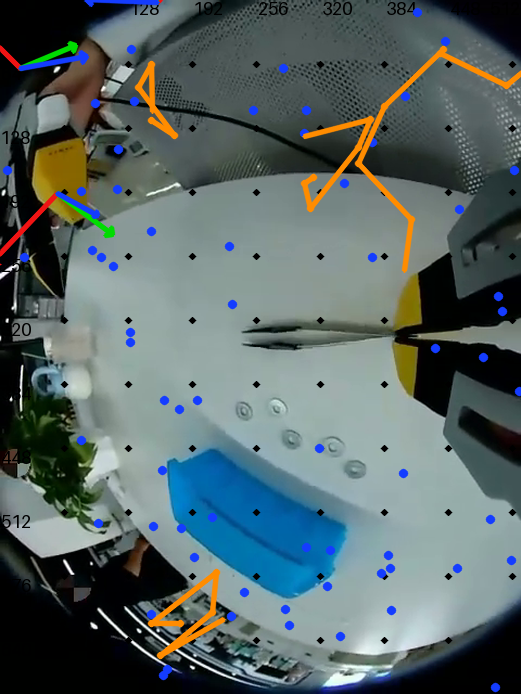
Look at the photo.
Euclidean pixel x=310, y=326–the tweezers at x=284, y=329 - 1.9 cm
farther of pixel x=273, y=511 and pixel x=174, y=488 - Pixel x=174, y=488
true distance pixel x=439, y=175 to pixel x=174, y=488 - 35.5 cm
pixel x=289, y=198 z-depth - 15.4 cm
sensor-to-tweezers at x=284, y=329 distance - 15.8 cm
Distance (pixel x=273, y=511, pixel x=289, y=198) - 25.0 cm
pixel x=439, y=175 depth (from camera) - 10.0 cm
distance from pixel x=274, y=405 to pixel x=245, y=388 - 3.0 cm
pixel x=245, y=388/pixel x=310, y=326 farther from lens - Pixel x=245, y=388
